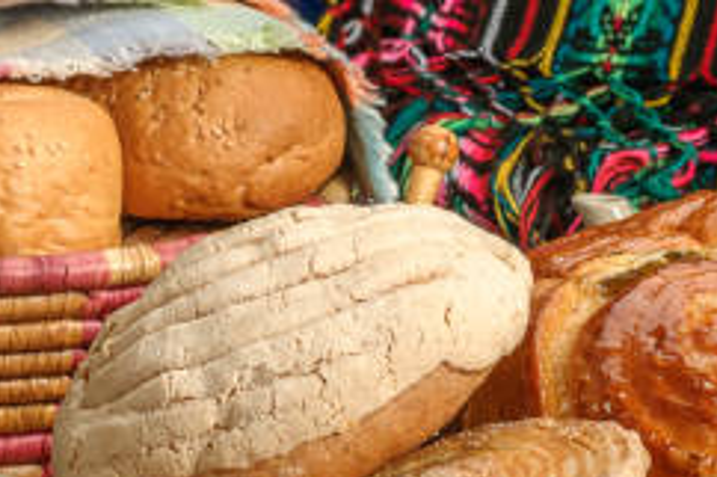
Prompt: Looking at this photo, what's the depth of the round sweet bun seen at column 223, row 134? [feet] Format: JSON
Response: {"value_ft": 3.9}

Prompt: How much further from the camera does the spot at pixel column 632, row 161 appear to be than the spot at pixel column 265, row 265? [feet] Format: JSON
Response: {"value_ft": 1.9}

Prompt: I want to know how far the white bread roll seen at column 279, row 377 is from the round sweet bun seen at column 223, row 134. [feet] Format: JSON
Response: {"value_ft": 1.1}

Prompt: Guess how far the white bread roll seen at column 279, row 377 is from the lens. [feet] Format: JSON
Response: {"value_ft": 2.8}

Prompt: From the viewpoint of this shot, is the spot at pixel column 659, row 72 under 2 ft away? Format: JSON
Response: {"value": false}

Prompt: Tell me if the spot at pixel column 552, row 108 is nearer to the camera than 2 ft. Format: JSON
Response: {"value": false}

